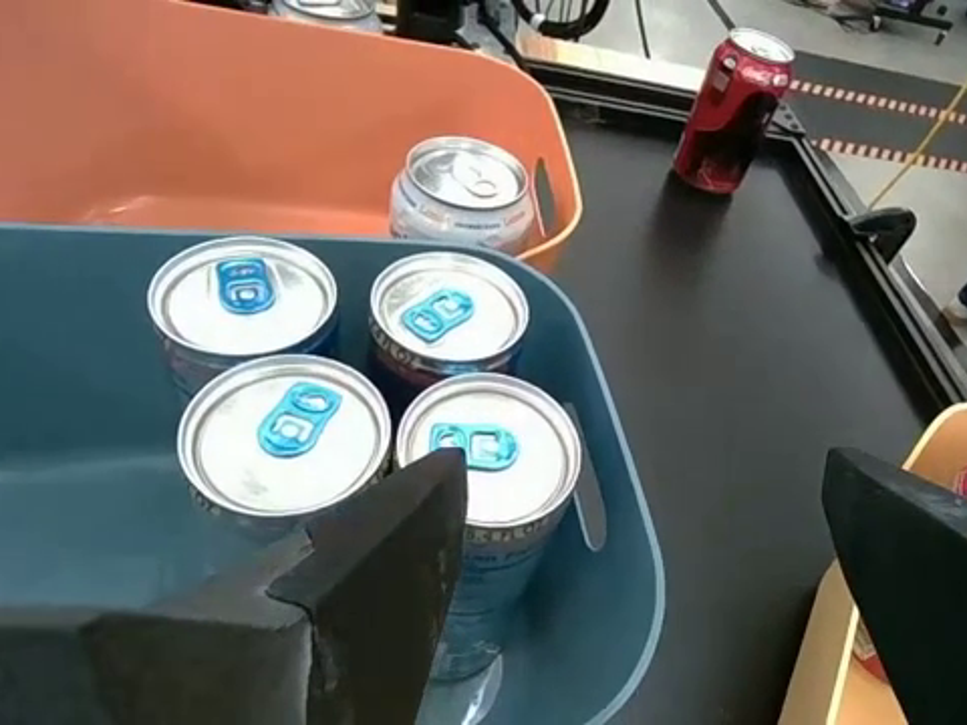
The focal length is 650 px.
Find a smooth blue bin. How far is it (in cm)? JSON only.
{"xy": [57, 403], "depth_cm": 26.3}
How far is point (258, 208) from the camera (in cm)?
42.3
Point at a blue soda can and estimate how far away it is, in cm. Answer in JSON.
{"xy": [285, 423], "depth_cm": 17.2}
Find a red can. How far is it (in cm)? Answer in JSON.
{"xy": [750, 67], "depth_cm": 48.6}
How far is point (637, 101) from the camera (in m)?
0.644
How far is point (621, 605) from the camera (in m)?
0.201
